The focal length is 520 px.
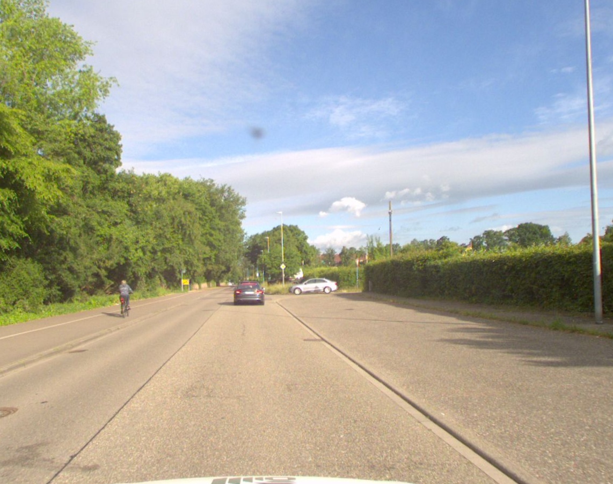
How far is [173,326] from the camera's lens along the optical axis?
61.6ft

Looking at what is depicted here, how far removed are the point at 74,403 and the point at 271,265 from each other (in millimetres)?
65273

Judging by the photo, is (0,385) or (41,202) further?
(41,202)

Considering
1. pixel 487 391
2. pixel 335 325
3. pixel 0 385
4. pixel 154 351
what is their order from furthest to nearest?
1. pixel 335 325
2. pixel 154 351
3. pixel 0 385
4. pixel 487 391

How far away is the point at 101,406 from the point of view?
6317 mm

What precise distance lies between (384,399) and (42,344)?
406 inches

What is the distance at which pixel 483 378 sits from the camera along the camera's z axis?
786 cm

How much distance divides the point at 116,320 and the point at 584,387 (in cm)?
1916

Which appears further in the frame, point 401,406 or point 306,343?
point 306,343

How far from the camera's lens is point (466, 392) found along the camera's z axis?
23.1ft

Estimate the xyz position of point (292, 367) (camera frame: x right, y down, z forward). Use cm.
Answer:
(-31, 224, 922)

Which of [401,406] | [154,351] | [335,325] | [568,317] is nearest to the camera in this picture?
[401,406]

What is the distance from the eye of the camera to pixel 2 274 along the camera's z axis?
838 inches

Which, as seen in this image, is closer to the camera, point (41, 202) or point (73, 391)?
point (73, 391)

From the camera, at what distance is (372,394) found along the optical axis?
23.4 feet

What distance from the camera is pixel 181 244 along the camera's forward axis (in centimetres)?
6866

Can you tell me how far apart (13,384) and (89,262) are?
25.1 metres

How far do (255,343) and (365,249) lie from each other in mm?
48593

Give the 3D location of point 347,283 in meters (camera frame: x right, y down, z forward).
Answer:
(3.48, 3.92, 49.47)

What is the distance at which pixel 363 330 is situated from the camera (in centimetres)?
1547

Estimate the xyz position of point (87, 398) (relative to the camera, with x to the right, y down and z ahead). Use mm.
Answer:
(-3065, 2149, 6803)

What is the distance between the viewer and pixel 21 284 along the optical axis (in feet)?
67.7

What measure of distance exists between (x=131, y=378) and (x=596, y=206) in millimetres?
11000
